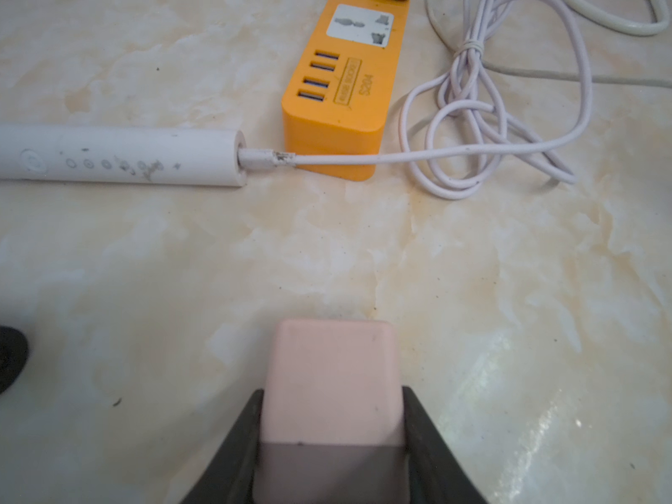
Camera-wise, the white electric toothbrush at (87, 154) or the pink charger block at (333, 357), which is closer? Format: JSON
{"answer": "pink charger block"}
Give the depth of the spot at pixel (539, 75) relative to the camera. Use millimetres. Format: JSON
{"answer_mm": 196}
I'd like the distance from the camera to the spot at pixel (108, 332). Use millimetres. Format: JSON
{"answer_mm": 107}
Depth-wise, which is further back, the spot at pixel (337, 51) or the spot at pixel (0, 437)? Format: JSON
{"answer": "spot at pixel (337, 51)"}
Which is the more faraway one, the spot at pixel (75, 149) or the spot at pixel (300, 374)? Format: JSON
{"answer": "spot at pixel (75, 149)"}
Find the depth of the spot at pixel (482, 122). Use millimetres. Format: JSON
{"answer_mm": 157}
